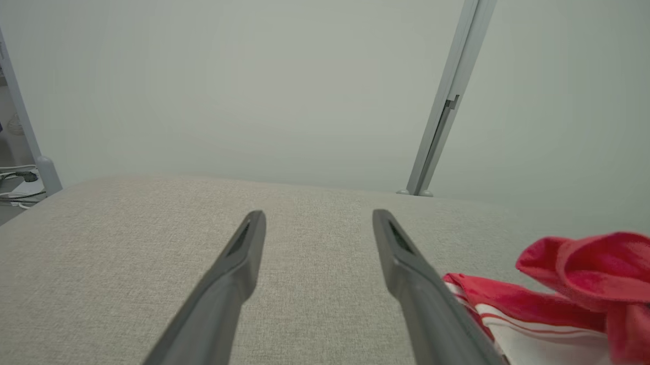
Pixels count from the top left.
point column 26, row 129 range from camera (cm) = 62.9
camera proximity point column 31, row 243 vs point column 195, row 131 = point column 31, row 243
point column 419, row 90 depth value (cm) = 64.8
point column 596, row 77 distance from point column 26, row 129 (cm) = 140.5
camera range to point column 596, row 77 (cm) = 64.3
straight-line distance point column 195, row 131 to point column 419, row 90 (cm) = 54.5
